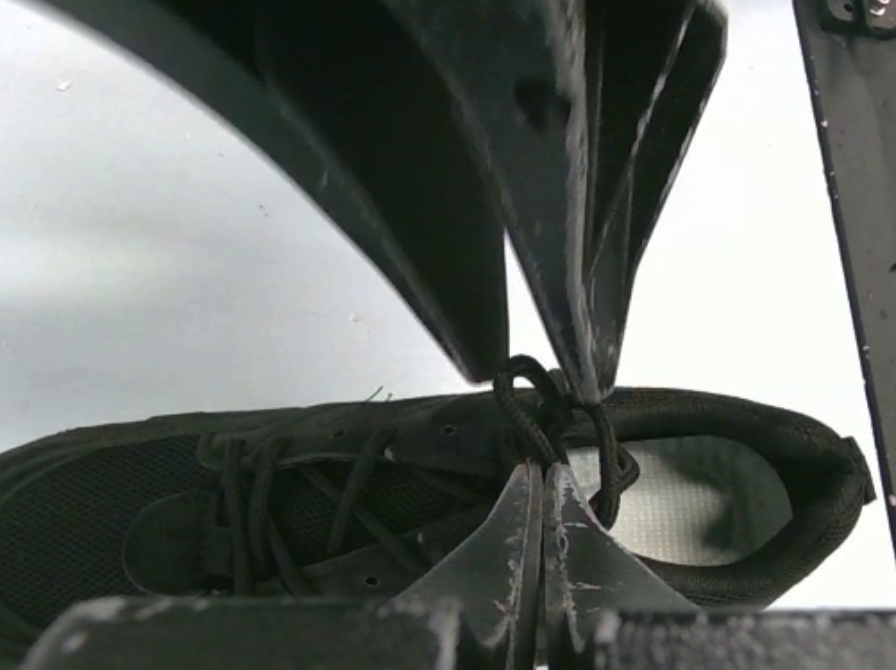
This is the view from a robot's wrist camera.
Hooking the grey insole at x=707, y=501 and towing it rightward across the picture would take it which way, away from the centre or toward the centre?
away from the centre
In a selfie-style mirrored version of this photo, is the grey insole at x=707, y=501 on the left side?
yes
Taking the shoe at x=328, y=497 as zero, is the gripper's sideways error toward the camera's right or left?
right
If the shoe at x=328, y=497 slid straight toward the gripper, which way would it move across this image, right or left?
right
